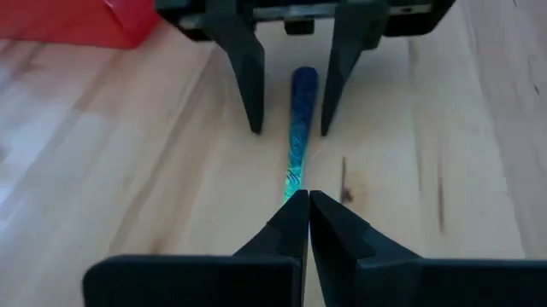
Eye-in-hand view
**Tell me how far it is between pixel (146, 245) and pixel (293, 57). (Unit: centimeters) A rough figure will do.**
18 cm

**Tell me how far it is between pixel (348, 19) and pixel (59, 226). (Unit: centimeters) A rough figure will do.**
22 cm

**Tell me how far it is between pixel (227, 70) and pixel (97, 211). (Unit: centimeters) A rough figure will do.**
14 cm

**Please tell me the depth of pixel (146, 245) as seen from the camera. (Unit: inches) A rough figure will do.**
6 in

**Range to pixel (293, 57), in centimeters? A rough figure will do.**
23 cm

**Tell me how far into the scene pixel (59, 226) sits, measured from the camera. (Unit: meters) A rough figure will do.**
0.18 m

